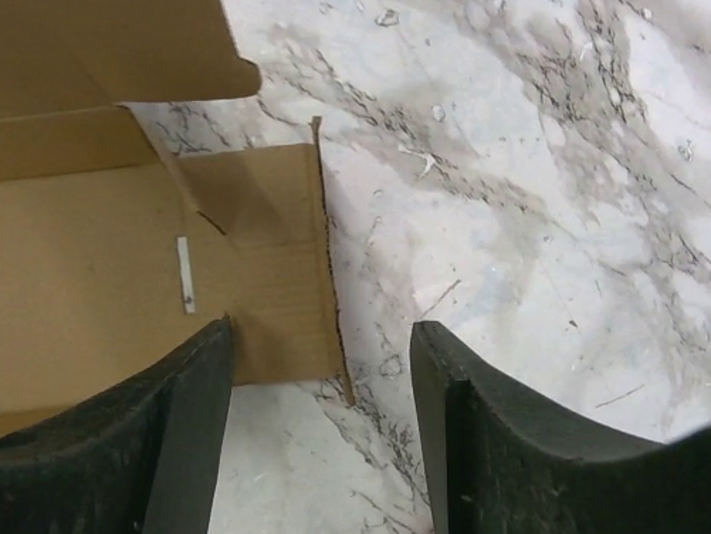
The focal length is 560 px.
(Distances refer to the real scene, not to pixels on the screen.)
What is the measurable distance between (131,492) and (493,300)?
17.1cm

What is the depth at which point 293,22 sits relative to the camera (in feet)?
0.703

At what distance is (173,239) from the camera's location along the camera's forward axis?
0.699 feet

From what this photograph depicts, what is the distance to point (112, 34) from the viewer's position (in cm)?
12.0

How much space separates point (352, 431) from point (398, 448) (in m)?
0.019

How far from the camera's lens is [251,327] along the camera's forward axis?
0.213 meters

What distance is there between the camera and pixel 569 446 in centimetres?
6.6

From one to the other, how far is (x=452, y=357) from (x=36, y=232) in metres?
0.174

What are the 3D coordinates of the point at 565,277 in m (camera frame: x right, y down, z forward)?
(0.084, 0.004, 0.224)

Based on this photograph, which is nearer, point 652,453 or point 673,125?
point 652,453

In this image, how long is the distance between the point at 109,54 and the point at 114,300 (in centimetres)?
11.0

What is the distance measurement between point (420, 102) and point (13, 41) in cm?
14.1

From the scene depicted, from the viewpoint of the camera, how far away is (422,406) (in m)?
0.139

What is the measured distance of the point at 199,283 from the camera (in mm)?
214

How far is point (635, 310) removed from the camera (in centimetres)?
22.6

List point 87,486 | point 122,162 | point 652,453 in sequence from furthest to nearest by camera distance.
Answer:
point 122,162, point 87,486, point 652,453

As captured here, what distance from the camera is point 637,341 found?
0.227 metres

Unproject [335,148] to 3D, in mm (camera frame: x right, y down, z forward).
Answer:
(-8, -46, 217)

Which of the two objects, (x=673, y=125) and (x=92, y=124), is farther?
(x=673, y=125)

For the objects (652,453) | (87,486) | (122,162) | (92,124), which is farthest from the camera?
(122,162)

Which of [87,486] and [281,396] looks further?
[281,396]

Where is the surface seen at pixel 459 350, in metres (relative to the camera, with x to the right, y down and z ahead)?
(0.022, 0.017, 0.118)

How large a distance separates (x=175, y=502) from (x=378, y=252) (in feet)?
0.454
